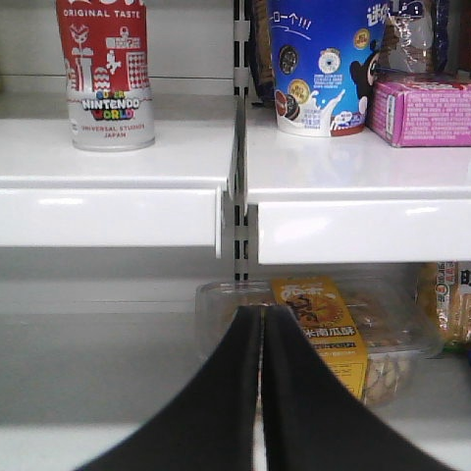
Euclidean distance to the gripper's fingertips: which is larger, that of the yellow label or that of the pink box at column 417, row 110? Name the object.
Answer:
The yellow label.
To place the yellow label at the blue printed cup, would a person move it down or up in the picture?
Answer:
Up.
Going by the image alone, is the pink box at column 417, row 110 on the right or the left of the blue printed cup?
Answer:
Right.
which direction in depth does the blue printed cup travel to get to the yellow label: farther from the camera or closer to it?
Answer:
Farther.
